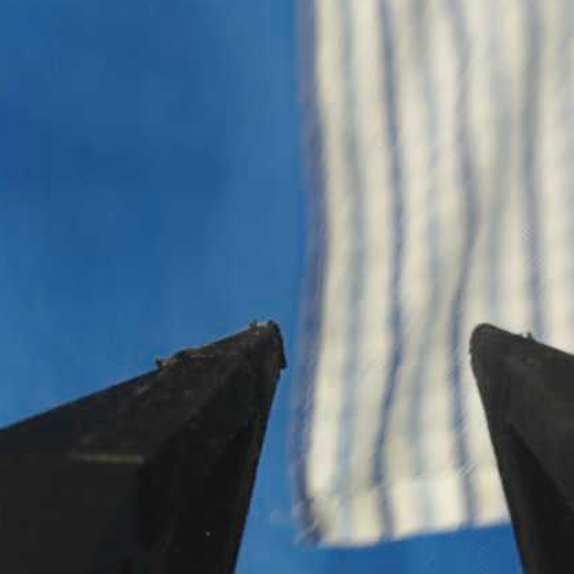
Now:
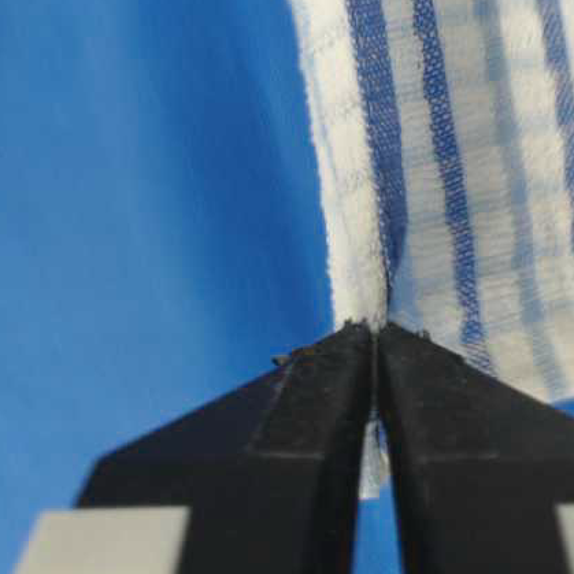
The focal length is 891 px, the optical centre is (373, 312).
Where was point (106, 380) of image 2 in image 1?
hidden
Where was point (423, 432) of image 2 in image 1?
on the gripper
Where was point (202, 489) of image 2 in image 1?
on the gripper
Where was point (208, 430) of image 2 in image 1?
on the gripper
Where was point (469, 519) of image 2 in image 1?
on the gripper
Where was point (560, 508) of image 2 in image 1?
on the gripper
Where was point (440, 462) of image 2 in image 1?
on the gripper
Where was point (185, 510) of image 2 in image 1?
on the gripper
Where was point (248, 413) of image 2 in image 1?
on the gripper
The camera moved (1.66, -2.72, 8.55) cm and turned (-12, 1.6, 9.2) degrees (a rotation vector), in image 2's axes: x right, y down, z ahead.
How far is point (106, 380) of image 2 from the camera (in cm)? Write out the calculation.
Match in image 1: hidden, so can't triangulate
Depth by eye ≈ 21.2 cm
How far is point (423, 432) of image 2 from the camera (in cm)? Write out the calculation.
Match in image 1: it moves with the camera, so can't triangulate
Depth by eye ≈ 9.7 cm
